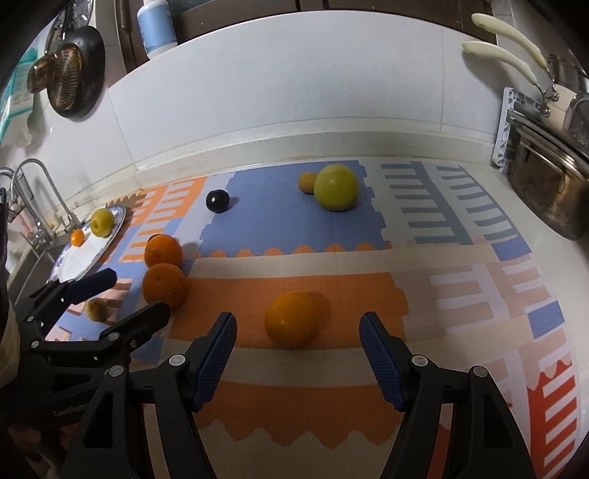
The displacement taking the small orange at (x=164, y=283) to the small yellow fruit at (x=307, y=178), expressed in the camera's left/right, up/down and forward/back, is 0.118 m to the right, 0.110 m up and 0.096 m forward.
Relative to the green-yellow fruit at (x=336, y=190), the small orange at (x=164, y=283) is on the left in the image.
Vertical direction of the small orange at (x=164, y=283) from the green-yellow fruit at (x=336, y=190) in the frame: down
